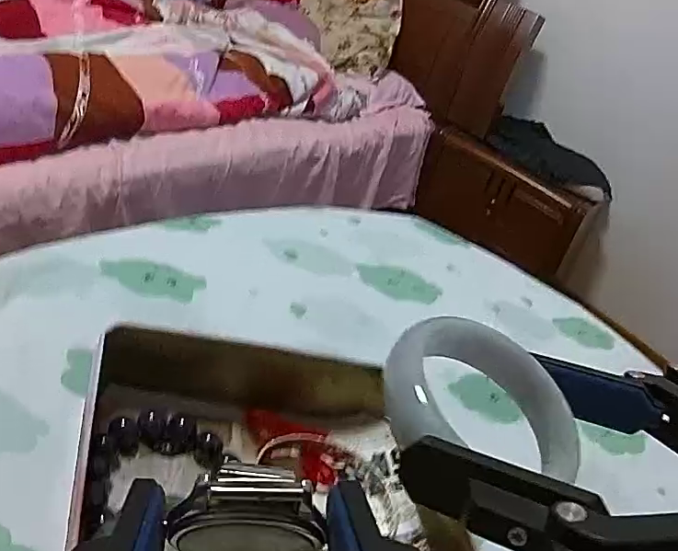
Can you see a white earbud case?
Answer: nope
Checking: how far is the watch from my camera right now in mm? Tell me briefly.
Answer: Looks like 106 mm.
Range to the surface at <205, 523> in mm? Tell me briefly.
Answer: Maybe 105 mm.
